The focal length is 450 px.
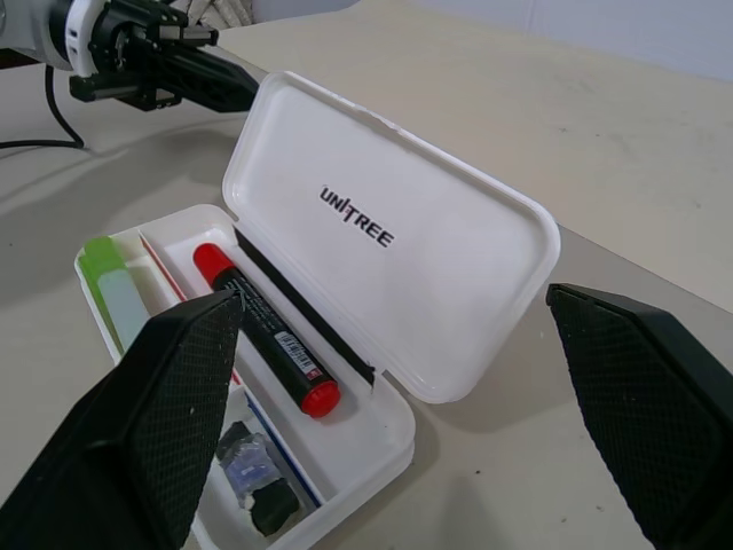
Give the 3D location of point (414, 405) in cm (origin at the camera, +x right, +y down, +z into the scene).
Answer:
(2.4, 5.9, 20.4)

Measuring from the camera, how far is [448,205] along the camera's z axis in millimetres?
184

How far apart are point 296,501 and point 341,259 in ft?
0.359

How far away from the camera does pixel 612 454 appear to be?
0.077 metres

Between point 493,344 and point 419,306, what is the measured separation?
0.037m

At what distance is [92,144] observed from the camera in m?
0.382

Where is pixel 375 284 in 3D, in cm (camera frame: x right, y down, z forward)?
(0.7, 0.5, 20.9)

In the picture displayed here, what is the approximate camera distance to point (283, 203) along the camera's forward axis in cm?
24.9

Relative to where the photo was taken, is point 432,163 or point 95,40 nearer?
point 432,163

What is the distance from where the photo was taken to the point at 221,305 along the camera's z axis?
3.56 inches

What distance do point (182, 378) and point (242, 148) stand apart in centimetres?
21.5

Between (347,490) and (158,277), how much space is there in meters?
0.163

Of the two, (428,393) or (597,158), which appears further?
(597,158)

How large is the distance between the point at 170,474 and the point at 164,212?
28.3cm

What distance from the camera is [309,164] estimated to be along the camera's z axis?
0.237 metres

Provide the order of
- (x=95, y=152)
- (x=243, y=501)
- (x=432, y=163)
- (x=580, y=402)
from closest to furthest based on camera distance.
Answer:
(x=580, y=402) → (x=243, y=501) → (x=432, y=163) → (x=95, y=152)

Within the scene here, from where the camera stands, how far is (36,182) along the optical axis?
0.336 meters

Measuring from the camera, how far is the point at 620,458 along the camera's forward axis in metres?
0.075

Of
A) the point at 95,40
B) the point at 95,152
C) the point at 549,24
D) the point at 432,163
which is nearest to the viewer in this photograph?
the point at 432,163

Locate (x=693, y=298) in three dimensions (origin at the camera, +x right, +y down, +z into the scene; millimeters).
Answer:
(193, 14, 260)

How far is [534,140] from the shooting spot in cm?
42.3

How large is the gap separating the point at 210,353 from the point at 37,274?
246 millimetres
